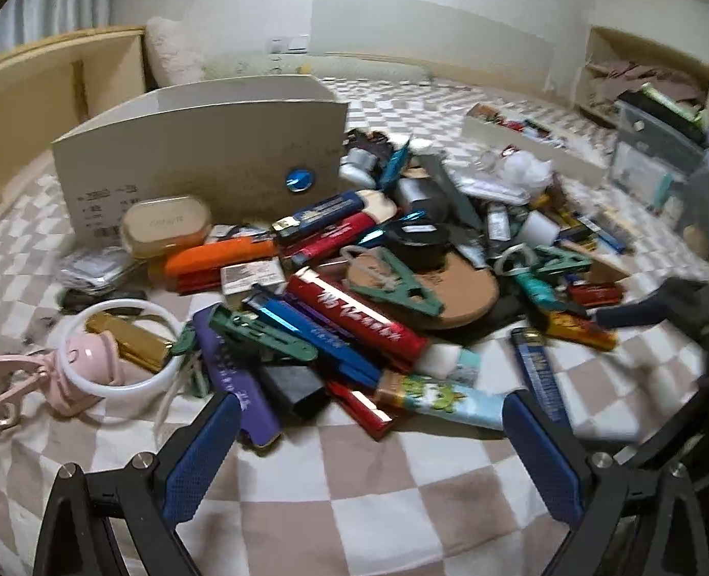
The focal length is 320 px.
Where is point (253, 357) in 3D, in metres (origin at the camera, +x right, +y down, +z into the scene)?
(-0.048, 0.032, 0.141)

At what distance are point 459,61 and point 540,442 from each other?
1.556 m

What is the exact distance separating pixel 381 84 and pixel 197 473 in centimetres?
120.5

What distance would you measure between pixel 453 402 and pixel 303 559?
102 millimetres

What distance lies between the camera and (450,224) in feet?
0.870

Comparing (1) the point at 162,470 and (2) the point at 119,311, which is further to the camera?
(2) the point at 119,311

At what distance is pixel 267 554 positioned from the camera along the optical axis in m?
0.088

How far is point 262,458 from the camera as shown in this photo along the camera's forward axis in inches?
4.85

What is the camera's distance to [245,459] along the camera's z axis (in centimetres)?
12.1

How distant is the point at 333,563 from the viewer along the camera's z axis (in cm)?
8.9

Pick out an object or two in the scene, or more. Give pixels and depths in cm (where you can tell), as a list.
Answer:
- container [208,156]: 20.8 cm
- orange stapler [219,263]: 20.4 cm
- white tray [531,144]: 49.5 cm
- printed lighter [442,396]: 14.3 cm
- pink eyelash curler [19,382]
- checkered bed cover [372,505]: 11.1 cm

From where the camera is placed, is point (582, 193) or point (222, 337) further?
point (582, 193)

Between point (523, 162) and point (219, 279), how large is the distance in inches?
11.28

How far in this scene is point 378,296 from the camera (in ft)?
0.539

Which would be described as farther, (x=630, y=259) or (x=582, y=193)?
(x=582, y=193)

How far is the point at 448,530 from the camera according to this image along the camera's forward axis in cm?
10.2

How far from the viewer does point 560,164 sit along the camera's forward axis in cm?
48.7

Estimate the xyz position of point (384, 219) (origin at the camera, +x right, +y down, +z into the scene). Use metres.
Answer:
(0.025, -0.057, 0.256)
